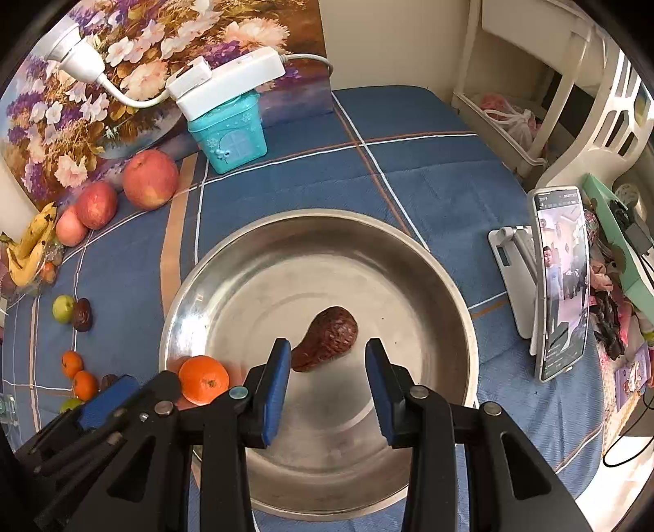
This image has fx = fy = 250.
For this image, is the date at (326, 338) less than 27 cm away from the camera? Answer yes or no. Yes
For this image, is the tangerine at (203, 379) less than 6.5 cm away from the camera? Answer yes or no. No
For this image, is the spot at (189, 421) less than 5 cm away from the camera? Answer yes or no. No
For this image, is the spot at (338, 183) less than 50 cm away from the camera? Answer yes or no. Yes
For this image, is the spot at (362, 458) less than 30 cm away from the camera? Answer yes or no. Yes
